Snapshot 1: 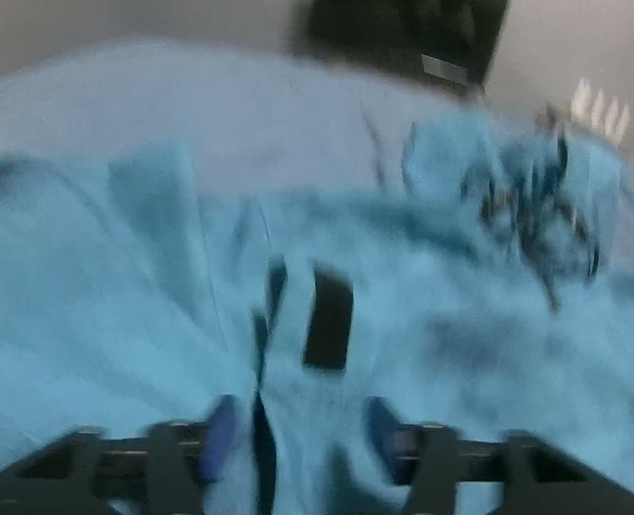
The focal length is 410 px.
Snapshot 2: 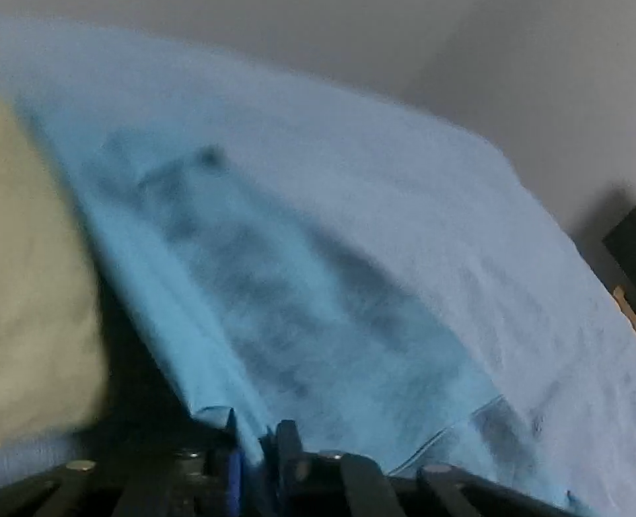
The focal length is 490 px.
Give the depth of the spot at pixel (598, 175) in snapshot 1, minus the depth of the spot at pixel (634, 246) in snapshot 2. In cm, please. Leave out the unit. -104.6
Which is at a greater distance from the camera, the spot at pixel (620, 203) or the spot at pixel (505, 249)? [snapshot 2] spot at pixel (620, 203)
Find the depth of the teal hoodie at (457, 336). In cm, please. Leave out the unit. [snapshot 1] 27.5
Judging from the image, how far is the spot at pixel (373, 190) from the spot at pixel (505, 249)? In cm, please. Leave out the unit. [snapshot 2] 26.9
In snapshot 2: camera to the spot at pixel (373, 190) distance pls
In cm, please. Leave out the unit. 49.3
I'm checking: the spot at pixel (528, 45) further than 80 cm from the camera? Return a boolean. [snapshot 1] true
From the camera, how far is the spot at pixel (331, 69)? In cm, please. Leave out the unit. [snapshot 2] 181.1
